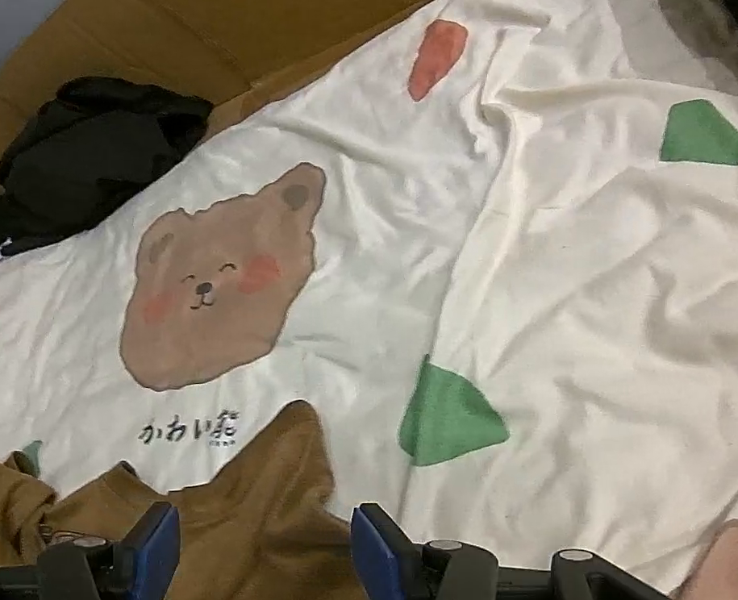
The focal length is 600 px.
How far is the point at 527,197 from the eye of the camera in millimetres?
334

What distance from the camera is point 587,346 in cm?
27.2

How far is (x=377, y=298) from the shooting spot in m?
0.36

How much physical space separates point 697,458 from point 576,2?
0.33 metres

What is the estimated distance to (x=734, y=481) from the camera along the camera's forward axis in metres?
0.20

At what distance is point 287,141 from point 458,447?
32.2 centimetres

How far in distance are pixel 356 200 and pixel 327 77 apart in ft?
0.56

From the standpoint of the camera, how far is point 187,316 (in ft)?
1.50

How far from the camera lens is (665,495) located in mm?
219

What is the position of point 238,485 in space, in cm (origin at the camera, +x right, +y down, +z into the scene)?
(-7.1, 10.2, 31.3)

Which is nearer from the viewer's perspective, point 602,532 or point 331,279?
point 602,532

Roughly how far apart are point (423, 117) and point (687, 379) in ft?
0.87

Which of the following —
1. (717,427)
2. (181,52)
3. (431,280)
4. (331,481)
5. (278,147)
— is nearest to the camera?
(717,427)

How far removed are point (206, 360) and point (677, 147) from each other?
33.8 cm

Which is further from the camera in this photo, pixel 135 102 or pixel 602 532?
pixel 135 102

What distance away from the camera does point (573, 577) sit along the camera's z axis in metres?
0.08

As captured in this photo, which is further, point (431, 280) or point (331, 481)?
point (431, 280)

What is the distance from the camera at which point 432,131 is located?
1.338ft

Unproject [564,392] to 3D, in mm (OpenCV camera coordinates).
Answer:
(92, 40, 266)

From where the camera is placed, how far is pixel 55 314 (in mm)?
592

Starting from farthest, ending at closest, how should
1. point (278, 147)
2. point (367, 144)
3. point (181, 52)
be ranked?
point (181, 52), point (278, 147), point (367, 144)

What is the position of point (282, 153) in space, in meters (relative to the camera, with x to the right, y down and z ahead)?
(-0.070, -0.125, 0.497)

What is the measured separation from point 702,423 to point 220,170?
449 mm
